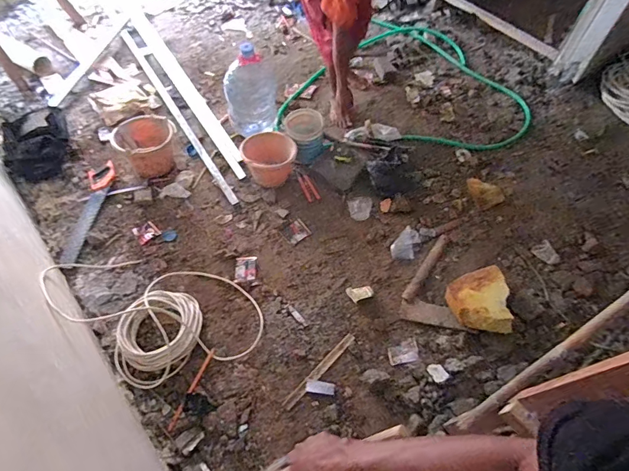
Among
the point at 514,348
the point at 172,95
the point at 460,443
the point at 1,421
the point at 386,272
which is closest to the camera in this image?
the point at 460,443

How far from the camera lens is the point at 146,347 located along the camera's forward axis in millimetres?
1485

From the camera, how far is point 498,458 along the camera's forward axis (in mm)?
401

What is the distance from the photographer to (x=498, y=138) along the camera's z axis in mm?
2068

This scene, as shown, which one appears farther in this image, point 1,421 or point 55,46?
point 55,46

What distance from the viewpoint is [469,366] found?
1452 millimetres

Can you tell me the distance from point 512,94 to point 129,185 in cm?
191.1

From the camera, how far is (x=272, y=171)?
183.0 cm

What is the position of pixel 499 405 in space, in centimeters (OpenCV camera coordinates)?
(45.8, 42.3, 103.4)

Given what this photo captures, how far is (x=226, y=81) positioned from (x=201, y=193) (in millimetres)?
511

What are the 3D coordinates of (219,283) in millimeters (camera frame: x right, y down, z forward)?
(-390, 194, 1649)

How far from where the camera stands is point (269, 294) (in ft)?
5.265

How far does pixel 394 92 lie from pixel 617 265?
1.284 meters

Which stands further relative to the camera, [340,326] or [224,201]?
[224,201]

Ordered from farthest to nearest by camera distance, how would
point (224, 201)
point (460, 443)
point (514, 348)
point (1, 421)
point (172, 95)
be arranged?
point (172, 95) → point (224, 201) → point (514, 348) → point (1, 421) → point (460, 443)

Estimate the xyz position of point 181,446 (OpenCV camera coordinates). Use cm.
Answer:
(-43.4, 68.9, 131.6)

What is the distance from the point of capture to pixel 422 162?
74.41 inches

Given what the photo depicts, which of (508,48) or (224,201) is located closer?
(224,201)

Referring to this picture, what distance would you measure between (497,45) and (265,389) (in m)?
2.049

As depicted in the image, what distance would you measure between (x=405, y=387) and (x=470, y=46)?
184.0 cm

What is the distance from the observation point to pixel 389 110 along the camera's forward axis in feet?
7.086

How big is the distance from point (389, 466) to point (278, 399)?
0.996 metres

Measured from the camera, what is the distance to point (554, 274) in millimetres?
1608
